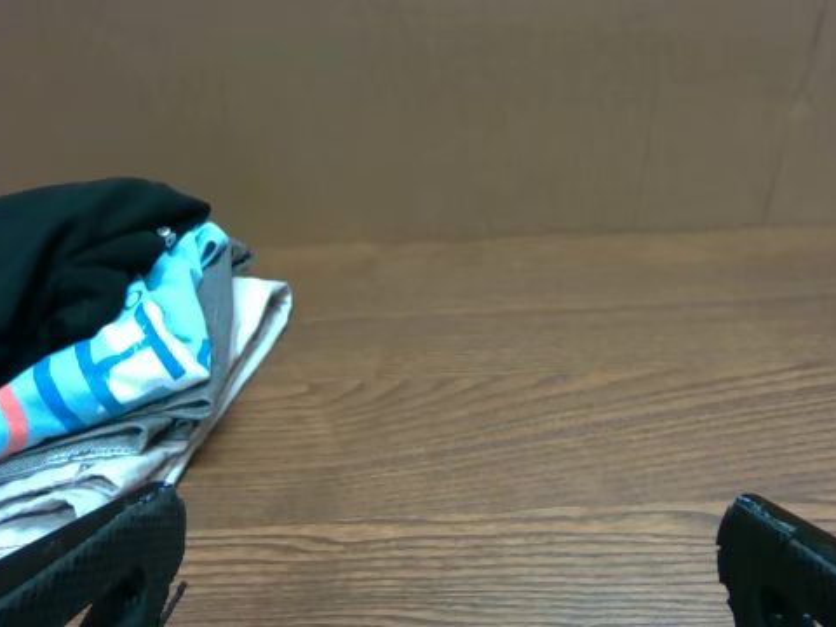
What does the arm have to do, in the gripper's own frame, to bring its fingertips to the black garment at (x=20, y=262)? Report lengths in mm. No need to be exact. The gripper should go 223 mm to the left, 29 mm down and 198 mm forward.
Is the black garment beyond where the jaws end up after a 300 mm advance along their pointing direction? No.
